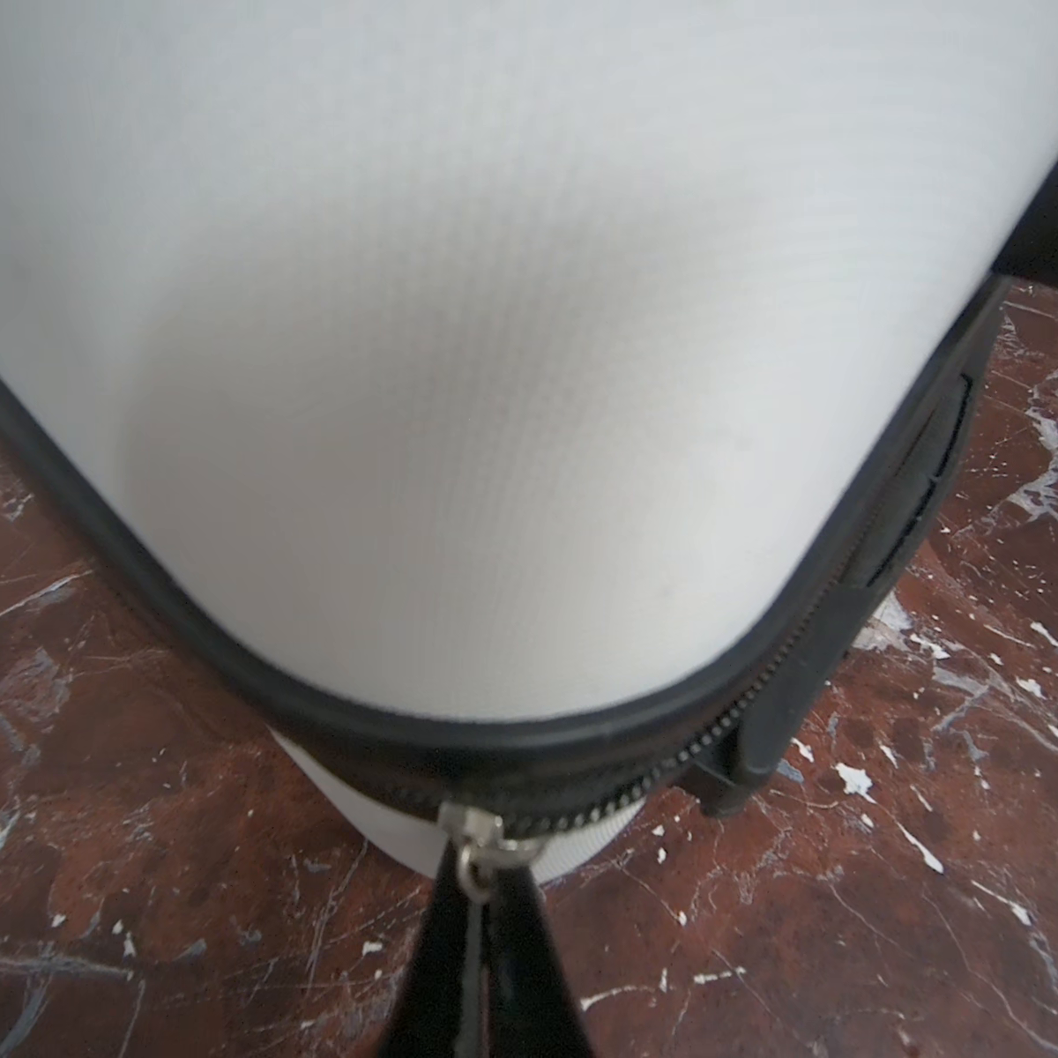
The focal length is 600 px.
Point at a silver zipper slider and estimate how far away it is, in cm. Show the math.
Pixel: (487, 853)
Edges: (464, 891), (498, 816)
Size in pixels = √((498 - 464)² + (891 - 816)²) = 82 px
Physical size ≈ 1.1 cm
Depth = focal length × physical size / size in pixels = 600 × 1.1 / 82 = 8.0 cm
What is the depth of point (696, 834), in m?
0.17
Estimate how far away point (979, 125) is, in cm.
4.7
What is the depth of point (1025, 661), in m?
0.22
